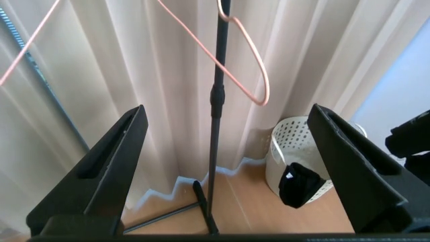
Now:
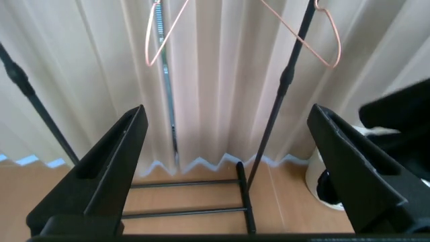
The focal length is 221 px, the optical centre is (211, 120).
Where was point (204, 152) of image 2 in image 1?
[153, 183]
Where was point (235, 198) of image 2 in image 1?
[198, 223]
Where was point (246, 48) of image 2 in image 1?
[165, 62]
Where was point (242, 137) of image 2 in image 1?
[190, 157]
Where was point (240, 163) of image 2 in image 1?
[196, 182]
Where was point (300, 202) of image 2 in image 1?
[266, 206]
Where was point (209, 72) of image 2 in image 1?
[125, 101]
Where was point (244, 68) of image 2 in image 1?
[169, 86]
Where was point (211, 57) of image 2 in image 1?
[121, 84]
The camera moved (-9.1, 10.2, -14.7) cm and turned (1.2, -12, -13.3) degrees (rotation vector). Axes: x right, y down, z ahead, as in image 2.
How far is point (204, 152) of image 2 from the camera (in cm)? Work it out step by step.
Same point in image 1: (153, 183)
Lens distortion: small
Without the rotation = (153, 183) rotated by (-1.2, 12, 13.3) degrees = (187, 176)
Shift in y = 176 - 152 = 24 px
Pixels from centre = 176 - 120 = 56 px
Depth = (focal length * move down - pixels from centre * move ahead) / shift = (221 * 10.2 - 56 * (-14.7)) / 24 = (2254.2 - (-823.2)) / 24 = 3077.4 / 24 = 128.2 cm
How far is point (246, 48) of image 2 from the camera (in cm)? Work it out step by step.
Same point in image 1: (165, 62)
Lens distortion: small
Without the rotation = (165, 62) rotated by (-1.2, 12, 13.3) degrees = (225, 64)
Shift in x = 225 - 246 = -21 px
Pixels from centre = 225 - 211 = 14 px
Depth = (focal length * move right - pixels from centre * move ahead) / shift = (221 * (-9.1) - 14 * (-14.7)) / (-21) = (-2011.1 - (-205.8)) / (-21) = -1805.3 / (-21) = 86.0 cm
